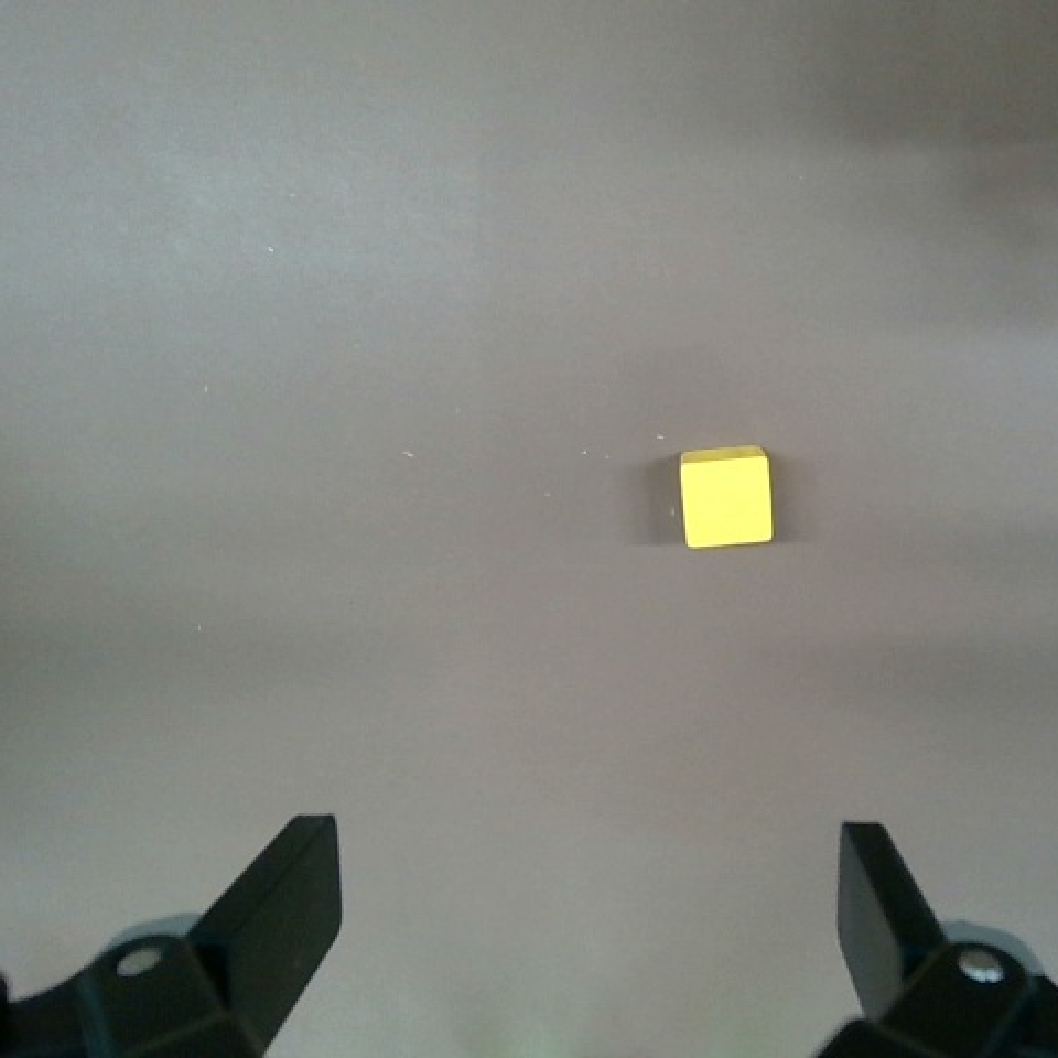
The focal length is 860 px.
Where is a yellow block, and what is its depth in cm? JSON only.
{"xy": [724, 479], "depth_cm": 46.1}
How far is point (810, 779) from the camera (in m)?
0.565
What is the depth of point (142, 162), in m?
0.487
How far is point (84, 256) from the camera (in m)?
0.502
